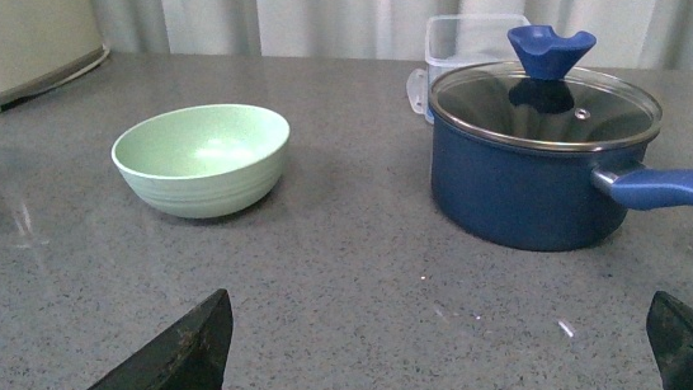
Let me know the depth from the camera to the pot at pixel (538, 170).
~32.5 cm.
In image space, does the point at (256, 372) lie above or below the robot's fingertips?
Below.
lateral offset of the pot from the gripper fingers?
Right: 8.8 cm.
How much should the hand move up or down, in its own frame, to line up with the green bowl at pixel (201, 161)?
Down: 13.5 cm.
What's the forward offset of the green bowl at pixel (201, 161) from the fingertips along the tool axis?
~32.9 cm.
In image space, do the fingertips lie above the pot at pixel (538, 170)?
No.
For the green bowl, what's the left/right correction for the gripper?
Left: 17.8 cm.
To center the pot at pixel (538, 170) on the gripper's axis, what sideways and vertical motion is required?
Right: 8.8 cm, down: 8.2 cm.
